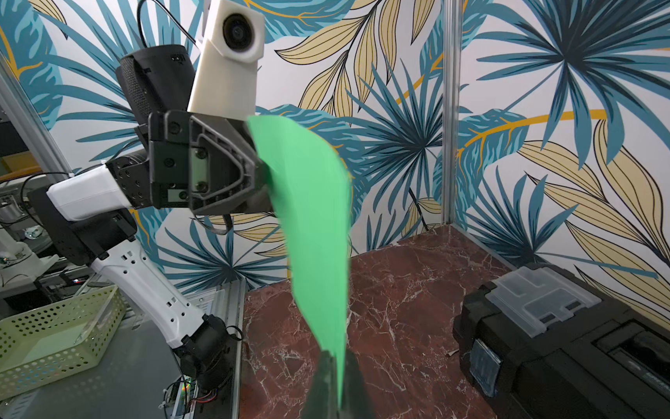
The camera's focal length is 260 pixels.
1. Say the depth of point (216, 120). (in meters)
about 0.178 m
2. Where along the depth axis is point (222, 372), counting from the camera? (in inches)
about 21.0 in
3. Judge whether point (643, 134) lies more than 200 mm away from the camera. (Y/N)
Y
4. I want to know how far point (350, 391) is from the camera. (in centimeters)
about 7.2 cm
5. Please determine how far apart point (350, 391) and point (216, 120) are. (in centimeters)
about 16.9 cm
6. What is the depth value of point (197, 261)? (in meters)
about 0.790 m
